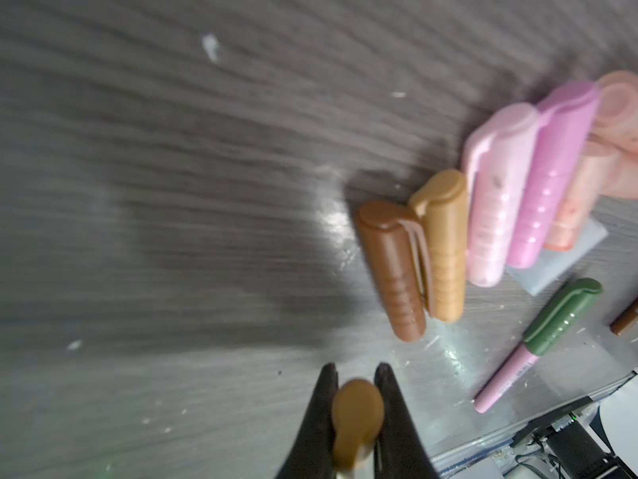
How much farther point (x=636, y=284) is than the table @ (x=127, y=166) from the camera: 13 centimetres.
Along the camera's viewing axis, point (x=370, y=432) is 6 centimetres out.
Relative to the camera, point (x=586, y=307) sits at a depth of 14 centimetres.
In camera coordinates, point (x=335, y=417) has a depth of 7 centimetres.
